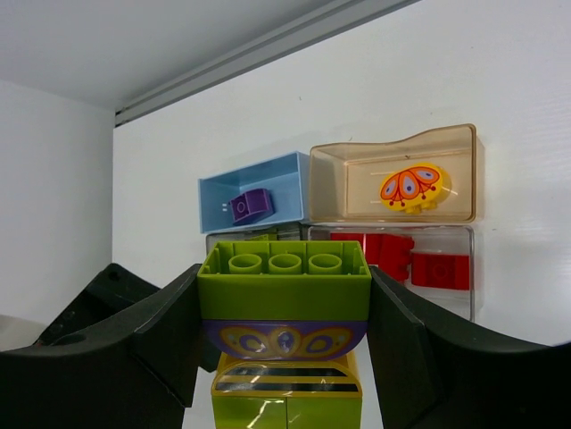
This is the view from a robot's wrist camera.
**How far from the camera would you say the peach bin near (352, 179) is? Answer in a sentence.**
The peach bin near (352, 179) has a depth from the camera of 41.4 cm.

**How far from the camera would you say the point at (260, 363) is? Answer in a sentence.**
The point at (260, 363) has a depth from the camera of 13.7 cm.

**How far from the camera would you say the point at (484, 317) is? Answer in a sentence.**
The point at (484, 317) has a depth from the camera of 32.6 cm.

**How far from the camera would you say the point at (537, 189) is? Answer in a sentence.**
The point at (537, 189) has a depth from the camera of 30.4 cm.

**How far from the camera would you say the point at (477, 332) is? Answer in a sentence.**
The point at (477, 332) has a depth from the camera of 7.4 cm.

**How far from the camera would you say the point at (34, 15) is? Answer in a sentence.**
The point at (34, 15) has a depth from the camera of 49.7 cm.

